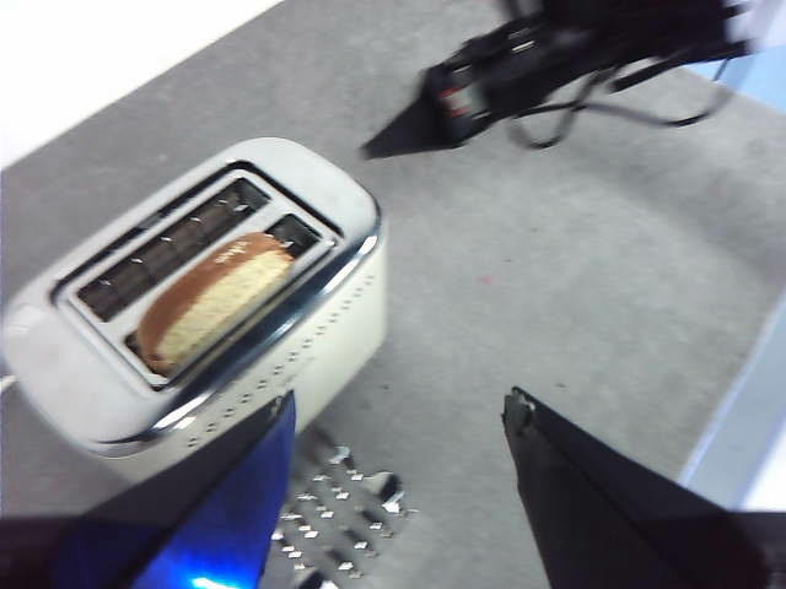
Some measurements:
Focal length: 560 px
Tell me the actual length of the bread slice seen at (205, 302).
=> It comes to about 110 mm.
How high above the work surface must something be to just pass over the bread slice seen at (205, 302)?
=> It reaches 198 mm.
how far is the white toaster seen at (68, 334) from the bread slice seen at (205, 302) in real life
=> They're about 91 mm apart.
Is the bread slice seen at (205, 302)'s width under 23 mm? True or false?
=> false
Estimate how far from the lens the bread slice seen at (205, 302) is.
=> Its depth is about 350 mm.
